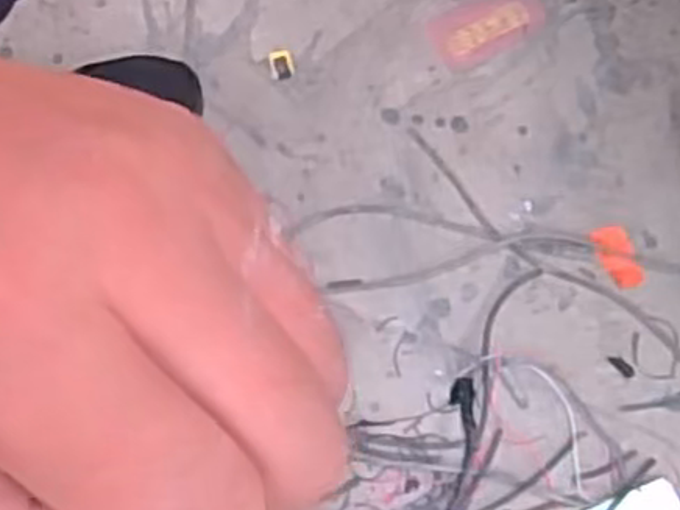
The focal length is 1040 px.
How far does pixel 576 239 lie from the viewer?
82.0 cm

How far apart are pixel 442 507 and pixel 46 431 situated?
651 mm

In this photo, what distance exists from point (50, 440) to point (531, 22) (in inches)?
30.51

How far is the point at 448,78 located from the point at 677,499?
0.36 m

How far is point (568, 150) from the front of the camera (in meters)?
0.84

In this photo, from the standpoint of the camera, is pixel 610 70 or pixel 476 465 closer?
pixel 476 465

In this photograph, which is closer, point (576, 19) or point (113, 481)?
point (113, 481)

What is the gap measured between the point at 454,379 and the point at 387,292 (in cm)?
8.1

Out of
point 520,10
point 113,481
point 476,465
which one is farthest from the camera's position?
point 520,10

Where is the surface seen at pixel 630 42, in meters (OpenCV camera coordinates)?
(0.228, -0.167, 0.867)

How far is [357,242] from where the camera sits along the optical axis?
800mm

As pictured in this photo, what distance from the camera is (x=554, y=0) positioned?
0.86 meters

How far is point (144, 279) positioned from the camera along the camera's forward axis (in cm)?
14.2

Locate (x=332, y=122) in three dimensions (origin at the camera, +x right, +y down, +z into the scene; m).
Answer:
(-0.006, -0.103, 0.819)

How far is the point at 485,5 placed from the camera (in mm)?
854

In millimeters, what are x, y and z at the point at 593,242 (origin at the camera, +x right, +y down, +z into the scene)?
(190, -9, 822)

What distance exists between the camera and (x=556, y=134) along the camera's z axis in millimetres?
838

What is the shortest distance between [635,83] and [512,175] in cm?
12.6

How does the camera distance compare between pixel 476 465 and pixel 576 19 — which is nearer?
pixel 476 465

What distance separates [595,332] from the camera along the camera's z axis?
80.4 centimetres

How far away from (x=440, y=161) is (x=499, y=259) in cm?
8.8

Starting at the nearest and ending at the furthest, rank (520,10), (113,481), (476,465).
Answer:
(113,481) < (476,465) < (520,10)

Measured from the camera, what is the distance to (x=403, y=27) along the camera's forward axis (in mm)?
842
